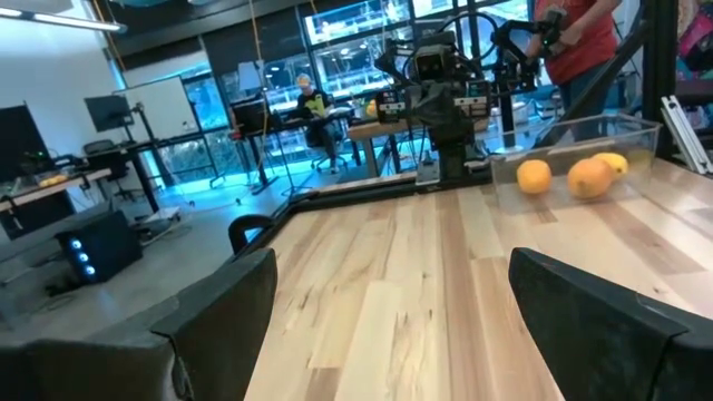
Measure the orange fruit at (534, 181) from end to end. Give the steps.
Real size ≈ 5.4 cm
Opposite edges: (534, 159), (534, 194)
Size in pixels = 194 - 159 = 35 px
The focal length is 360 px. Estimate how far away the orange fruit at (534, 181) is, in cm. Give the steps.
Depth = focal length · real size / size in pixels = 360 · 5.4 / 35 = 55.5 cm
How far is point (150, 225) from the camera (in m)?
3.966
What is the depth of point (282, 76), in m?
4.441
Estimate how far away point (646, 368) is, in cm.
6.2
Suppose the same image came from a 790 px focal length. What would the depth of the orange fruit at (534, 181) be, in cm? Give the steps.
Depth = focal length · real size / size in pixels = 790 · 5.4 / 35 = 121.9 cm
